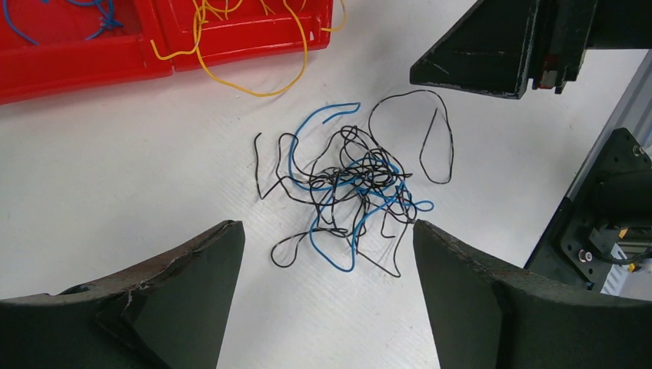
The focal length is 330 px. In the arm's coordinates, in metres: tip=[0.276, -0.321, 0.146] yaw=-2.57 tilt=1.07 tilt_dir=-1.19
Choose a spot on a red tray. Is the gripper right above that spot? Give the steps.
Red tray: pixel (68, 63)
Spot straight below the gripper: (276, 236)
Gap right in the picture ~ -0.138 m
Gap up in the picture ~ 0.102 m
Picture right, in the arm's axes = (cos(yaw), sin(yaw)) = (cos(-2.57), sin(-2.57)) = (-0.841, -0.541)
Picture up, in the arm's axes = (-sin(yaw), cos(yaw)) = (0.541, -0.841)
Move = gap right * picture right + gap up * picture up = -0.138 * (-0.841, -0.541) + 0.102 * (0.541, -0.841) = (0.171, -0.011) m
Target = tip + move = (0.276, -0.321) + (0.171, -0.011) = (0.447, -0.332) m
Length of the move = sqrt(0.171**2 + (-0.011)**2) = 0.171 m
Lined up (within 0.02 m)? 0.171 >= 0.02, so no
